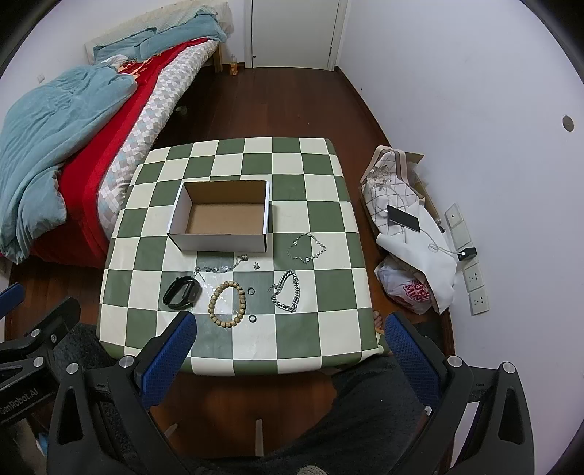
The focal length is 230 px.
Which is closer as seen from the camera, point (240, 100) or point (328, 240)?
point (328, 240)

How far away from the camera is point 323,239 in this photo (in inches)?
17.02

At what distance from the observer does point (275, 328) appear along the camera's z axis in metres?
0.355

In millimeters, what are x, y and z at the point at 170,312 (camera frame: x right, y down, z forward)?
(-214, 113, 348)

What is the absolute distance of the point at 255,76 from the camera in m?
1.580

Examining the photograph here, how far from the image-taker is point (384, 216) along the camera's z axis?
2.554 feet

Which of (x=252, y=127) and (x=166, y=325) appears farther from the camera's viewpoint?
(x=252, y=127)

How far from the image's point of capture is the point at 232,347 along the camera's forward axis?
33.5cm

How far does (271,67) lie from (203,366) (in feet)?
7.912

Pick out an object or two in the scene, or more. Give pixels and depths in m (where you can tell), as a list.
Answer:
- delicate station bracelet [306, 249]
- tiny charm [256, 266]: 0.393 m
- wooden bead bracelet [226, 304]
- fine silver chain [220, 269]
- open cardboard box [223, 216]: 0.435 m
- black fitness band [181, 292]

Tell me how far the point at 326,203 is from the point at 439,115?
29.41 inches

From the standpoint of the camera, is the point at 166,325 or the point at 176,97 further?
the point at 176,97

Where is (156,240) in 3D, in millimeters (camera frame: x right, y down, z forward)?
(-274, -16, 404)

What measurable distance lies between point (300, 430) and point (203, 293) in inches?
24.31

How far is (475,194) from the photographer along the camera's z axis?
577 mm

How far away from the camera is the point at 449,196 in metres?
0.716

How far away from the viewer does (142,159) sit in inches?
19.73

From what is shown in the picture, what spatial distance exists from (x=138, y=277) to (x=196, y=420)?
582 millimetres
